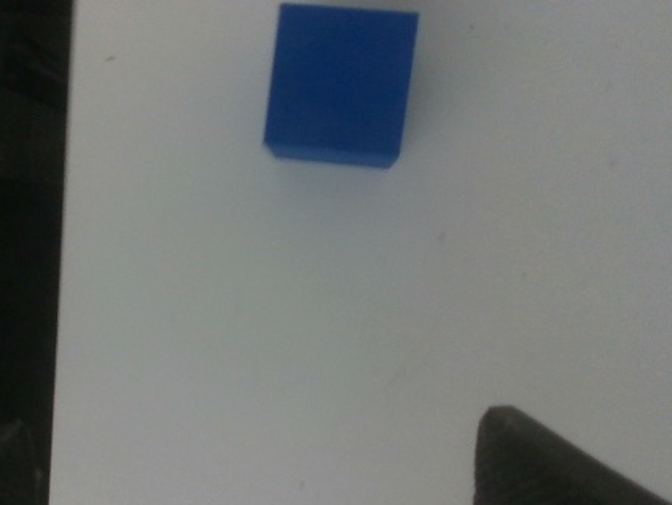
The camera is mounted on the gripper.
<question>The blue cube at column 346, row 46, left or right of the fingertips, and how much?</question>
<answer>Right: 3.3 cm.</answer>
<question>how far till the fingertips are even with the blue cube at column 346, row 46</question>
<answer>15.8 cm.</answer>
